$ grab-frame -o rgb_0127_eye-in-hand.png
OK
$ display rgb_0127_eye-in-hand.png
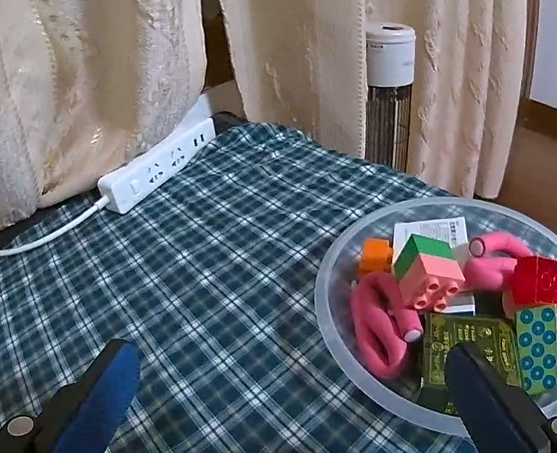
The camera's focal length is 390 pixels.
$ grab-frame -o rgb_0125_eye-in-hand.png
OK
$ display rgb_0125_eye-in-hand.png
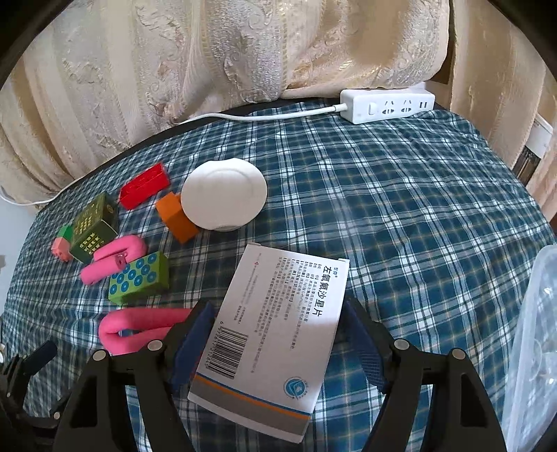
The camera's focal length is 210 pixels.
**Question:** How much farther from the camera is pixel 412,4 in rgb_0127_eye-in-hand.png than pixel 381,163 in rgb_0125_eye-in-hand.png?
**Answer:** 548 mm

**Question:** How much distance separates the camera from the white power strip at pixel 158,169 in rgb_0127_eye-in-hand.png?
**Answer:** approximately 467 mm

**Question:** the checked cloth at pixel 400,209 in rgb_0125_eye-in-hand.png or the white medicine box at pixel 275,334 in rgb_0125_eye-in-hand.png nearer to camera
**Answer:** the white medicine box

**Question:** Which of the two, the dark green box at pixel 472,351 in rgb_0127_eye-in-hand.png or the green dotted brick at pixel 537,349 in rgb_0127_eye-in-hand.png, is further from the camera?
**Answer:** the green dotted brick

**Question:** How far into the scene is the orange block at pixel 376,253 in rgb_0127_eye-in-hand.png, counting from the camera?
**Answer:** approximately 293 mm

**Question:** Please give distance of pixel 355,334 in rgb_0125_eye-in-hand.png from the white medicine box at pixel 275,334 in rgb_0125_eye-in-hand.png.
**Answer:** approximately 38 mm

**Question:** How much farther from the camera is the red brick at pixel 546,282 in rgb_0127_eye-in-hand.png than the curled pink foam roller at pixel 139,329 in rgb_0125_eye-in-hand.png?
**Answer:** 110 mm

